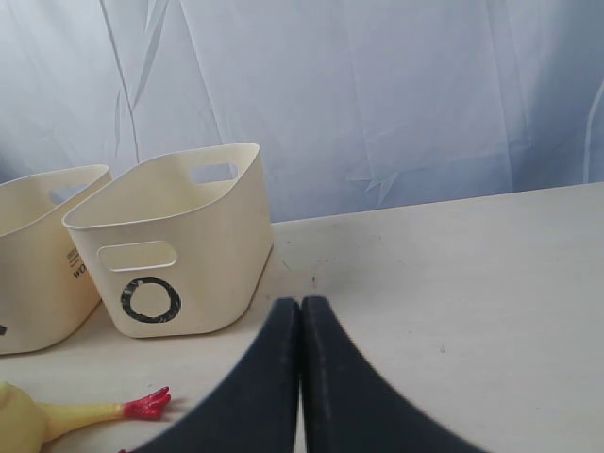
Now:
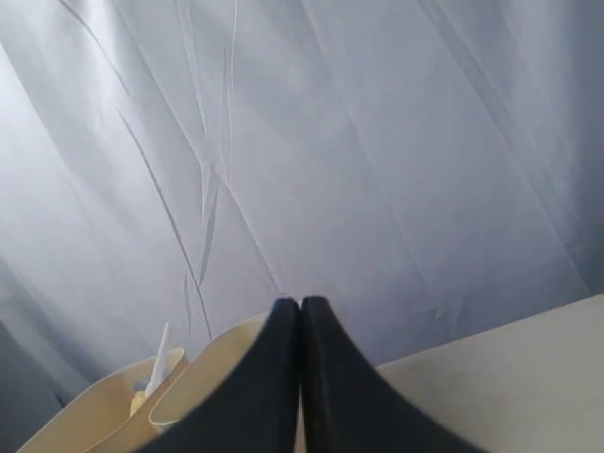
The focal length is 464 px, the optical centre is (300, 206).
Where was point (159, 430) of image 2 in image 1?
[72, 235]
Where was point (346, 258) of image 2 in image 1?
[295, 111]
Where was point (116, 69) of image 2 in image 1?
out of view
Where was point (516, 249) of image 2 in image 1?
[462, 136]
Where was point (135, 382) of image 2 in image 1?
[51, 190]
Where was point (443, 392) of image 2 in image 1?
[359, 250]
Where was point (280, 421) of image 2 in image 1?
on the gripper
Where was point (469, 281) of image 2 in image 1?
[409, 159]
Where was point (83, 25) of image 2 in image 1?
out of view
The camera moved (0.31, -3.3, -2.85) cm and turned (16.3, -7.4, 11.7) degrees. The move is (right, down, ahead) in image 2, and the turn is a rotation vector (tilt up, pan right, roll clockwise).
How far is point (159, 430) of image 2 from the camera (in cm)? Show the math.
In image 1: (72, 235)
Lens distortion: small
Without the rotation = (72, 235) rotated by (-16.3, 7.4, -11.7) degrees = (153, 410)
Parallax in y = 410 - 430 = -20 px
Pixels from centre = 410 - 206 = 204 px
Depth = (focal length · move down - pixels from centre · move ahead) / parallax = (464 · (-3.3) - 204 · (-2.85)) / (-20) = (-1531.2 - (-581.4)) / (-20) = -949.8 / (-20) = 47.5 cm
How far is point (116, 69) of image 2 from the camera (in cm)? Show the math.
In image 1: out of view, so can't triangulate
Depth ≈ 84.8 cm
